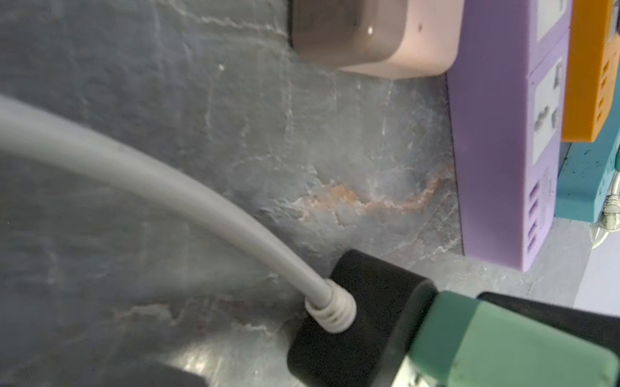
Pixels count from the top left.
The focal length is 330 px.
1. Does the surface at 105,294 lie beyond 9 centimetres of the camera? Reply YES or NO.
NO
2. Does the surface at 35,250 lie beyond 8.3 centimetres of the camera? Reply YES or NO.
NO
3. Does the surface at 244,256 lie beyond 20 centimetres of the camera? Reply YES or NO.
NO
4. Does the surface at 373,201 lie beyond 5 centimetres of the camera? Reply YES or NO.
YES
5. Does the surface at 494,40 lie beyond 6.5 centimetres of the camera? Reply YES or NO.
YES
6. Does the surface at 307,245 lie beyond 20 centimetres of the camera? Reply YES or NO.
NO
